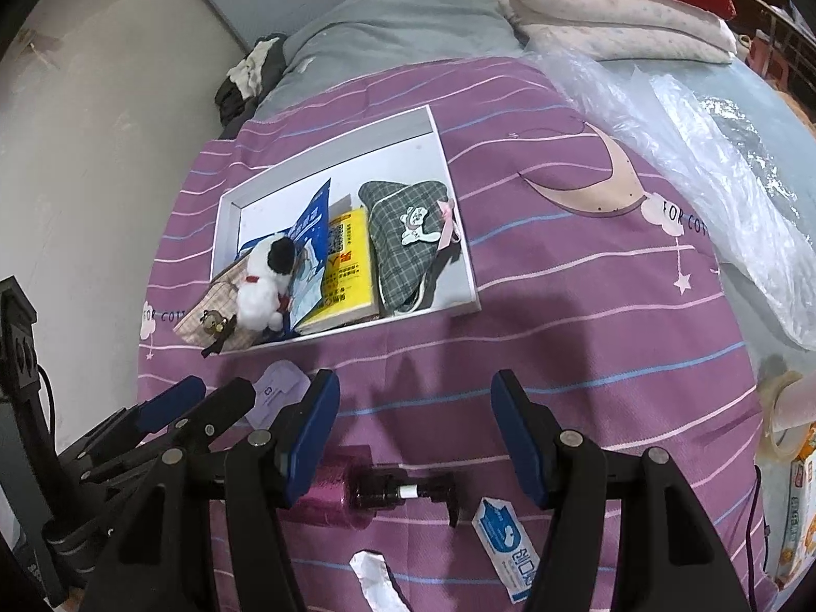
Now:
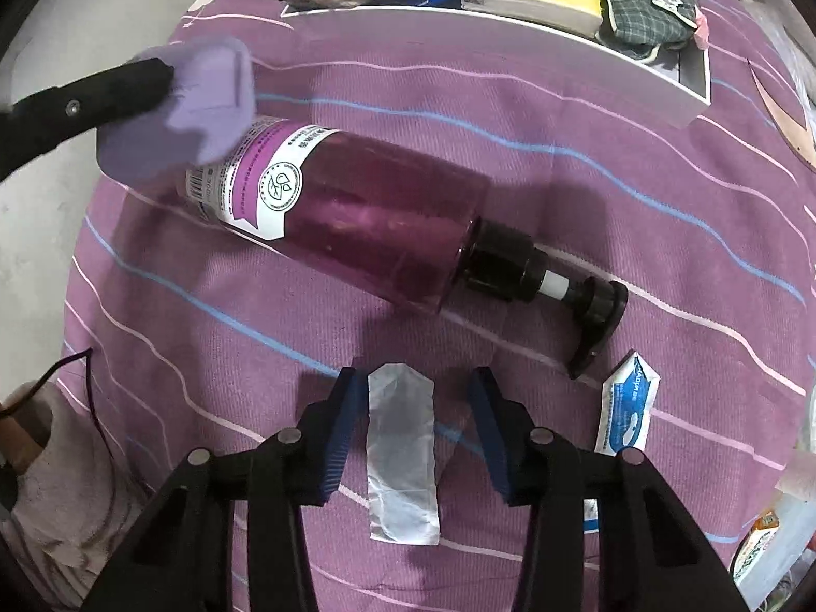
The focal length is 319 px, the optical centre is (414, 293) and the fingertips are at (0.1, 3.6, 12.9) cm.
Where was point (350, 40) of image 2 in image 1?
[252, 356]
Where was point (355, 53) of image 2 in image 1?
[262, 367]
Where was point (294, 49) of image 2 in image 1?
[227, 366]
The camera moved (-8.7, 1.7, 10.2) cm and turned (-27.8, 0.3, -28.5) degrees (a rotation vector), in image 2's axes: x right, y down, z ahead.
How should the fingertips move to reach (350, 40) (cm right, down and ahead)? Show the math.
Same point in image 1: (252, 356)
Lens distortion: too large to triangulate
Depth by eye ≈ 14.5 cm
Right of the camera ≈ -3.9 cm
Down from the camera ≈ -15.4 cm
Offset = (right, down, depth) - fingertips = (-3.9, -15.4, 14.5) - (0.1, 3.6, 12.9) = (-4.0, -19.0, 1.6) cm
Between the fingers? no
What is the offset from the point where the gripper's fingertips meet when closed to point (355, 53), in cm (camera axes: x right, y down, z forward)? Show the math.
Same point in image 1: (262, 367)
Lens distortion: too large to triangulate
Depth by eye ≈ 14.5 cm
Right of the camera ≈ -3.5 cm
Down from the camera ≈ -14.1 cm
Offset = (right, down, depth) - fingertips = (-3.5, -14.1, 14.5) - (0.1, 3.6, 12.9) = (-3.6, -17.7, 1.6) cm
Between the fingers? no
